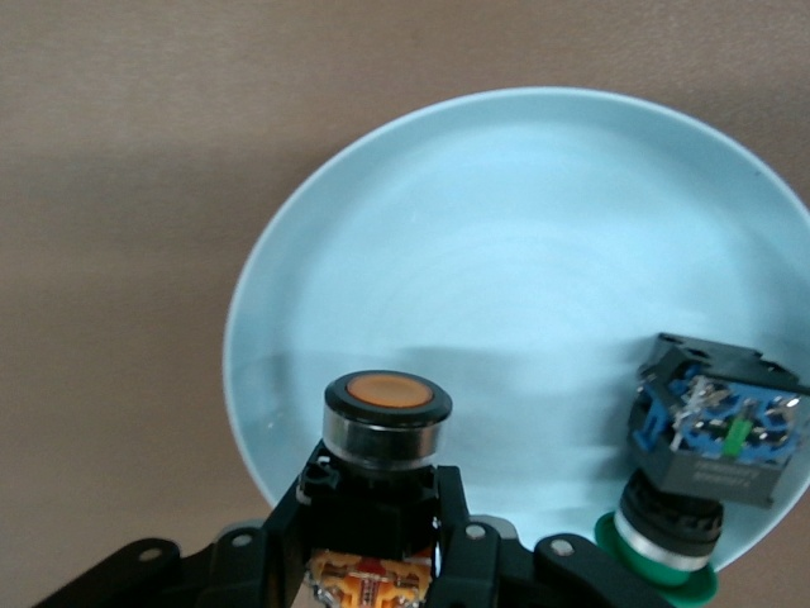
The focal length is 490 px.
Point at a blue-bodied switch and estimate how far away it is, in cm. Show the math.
Pixel: (715, 437)
Opposite edges: (705, 499), (733, 346)
Span in the image = sqrt((733 - 705)**2 + (499 - 346)**2) = 156 px
Physical span ~ 4.5 cm
Depth = focal length * physical span / span in the image = 490 * 4.5 / 156 = 14.1 cm
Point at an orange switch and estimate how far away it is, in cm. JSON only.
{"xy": [384, 432], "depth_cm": 12.4}
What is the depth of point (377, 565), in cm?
13.3
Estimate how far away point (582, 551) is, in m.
0.107
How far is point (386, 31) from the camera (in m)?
0.128
